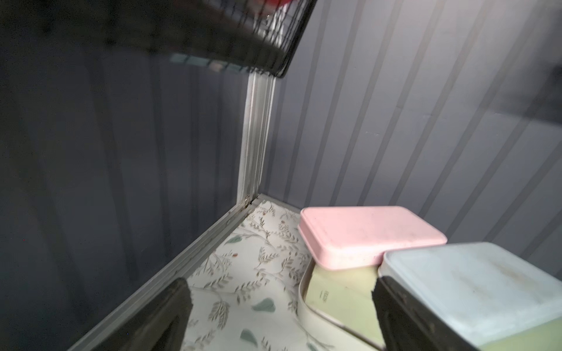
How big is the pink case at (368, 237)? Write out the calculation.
Actual size: about 19.4 cm
Endpoints: (303, 238), (446, 236)
Size in the image = sqrt((446 - 303)^2 + (238 - 236)^2) = 143 px
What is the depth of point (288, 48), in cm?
15.2
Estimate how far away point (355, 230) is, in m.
0.242
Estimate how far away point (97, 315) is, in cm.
22.5
